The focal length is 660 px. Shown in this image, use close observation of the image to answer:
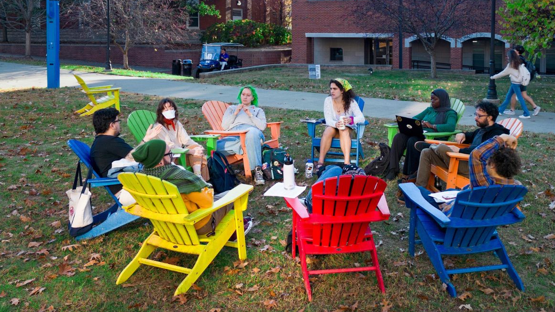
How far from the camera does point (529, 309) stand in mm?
5146

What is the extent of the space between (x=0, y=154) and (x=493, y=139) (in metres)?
7.63

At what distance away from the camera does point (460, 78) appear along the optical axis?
27018 millimetres

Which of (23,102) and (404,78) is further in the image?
(404,78)

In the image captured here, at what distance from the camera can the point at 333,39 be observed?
3800cm

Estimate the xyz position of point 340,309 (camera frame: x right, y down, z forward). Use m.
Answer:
(0.50, 1.19, 5.16)

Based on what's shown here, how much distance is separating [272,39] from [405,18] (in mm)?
16627

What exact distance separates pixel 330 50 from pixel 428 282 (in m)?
33.5

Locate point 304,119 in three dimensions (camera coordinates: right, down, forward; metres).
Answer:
(0.54, -0.74, 13.30)

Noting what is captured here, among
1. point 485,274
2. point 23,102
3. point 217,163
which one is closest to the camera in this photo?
point 485,274

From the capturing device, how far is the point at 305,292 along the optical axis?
5.49 m

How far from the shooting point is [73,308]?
5.37 meters

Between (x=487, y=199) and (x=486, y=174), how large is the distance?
0.74 meters

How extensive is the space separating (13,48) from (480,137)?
4280 centimetres

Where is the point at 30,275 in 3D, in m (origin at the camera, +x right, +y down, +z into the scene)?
(-2.15, 1.04, 5.99)

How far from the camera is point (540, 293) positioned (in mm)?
5418

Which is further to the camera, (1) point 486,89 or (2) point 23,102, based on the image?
(1) point 486,89

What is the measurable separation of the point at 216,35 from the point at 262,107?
27573 millimetres

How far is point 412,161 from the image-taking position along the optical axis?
8.45 metres

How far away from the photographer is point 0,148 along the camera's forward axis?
10876 millimetres

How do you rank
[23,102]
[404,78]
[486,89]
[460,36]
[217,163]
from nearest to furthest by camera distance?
[217,163] → [23,102] → [486,89] → [404,78] → [460,36]

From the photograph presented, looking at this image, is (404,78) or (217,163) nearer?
(217,163)

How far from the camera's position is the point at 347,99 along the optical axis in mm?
9051
